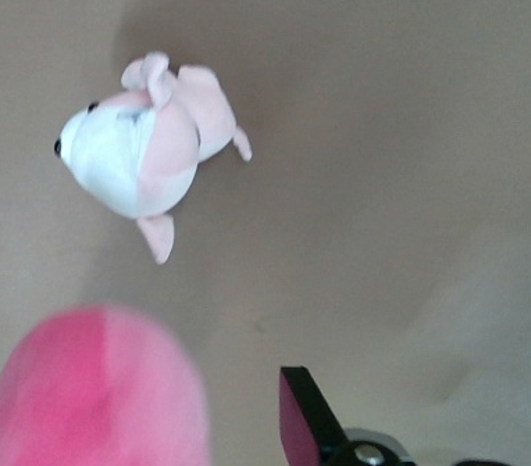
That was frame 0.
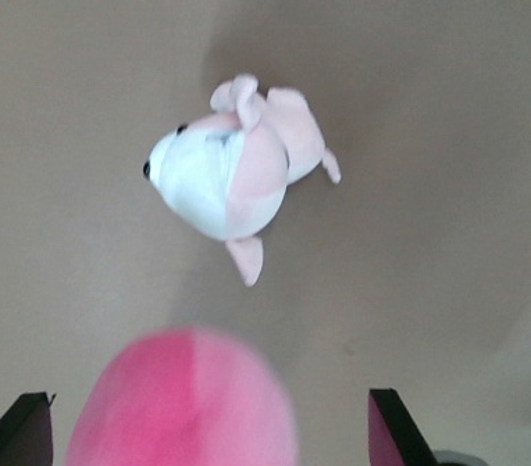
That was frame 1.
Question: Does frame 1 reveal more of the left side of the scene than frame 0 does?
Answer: Yes

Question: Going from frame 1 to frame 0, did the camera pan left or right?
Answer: Right

